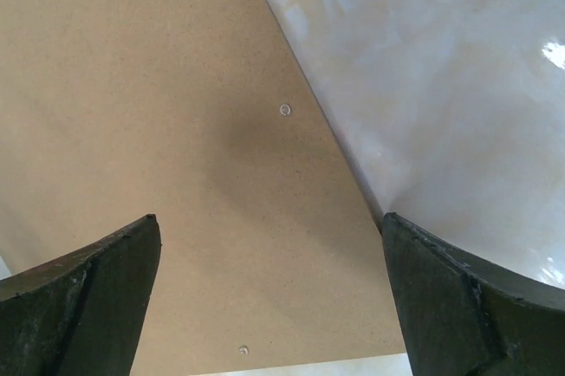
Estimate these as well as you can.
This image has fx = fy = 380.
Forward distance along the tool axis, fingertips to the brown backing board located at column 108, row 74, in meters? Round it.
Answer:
Approx. 0.08 meters.
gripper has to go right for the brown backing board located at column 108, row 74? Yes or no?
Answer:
No.
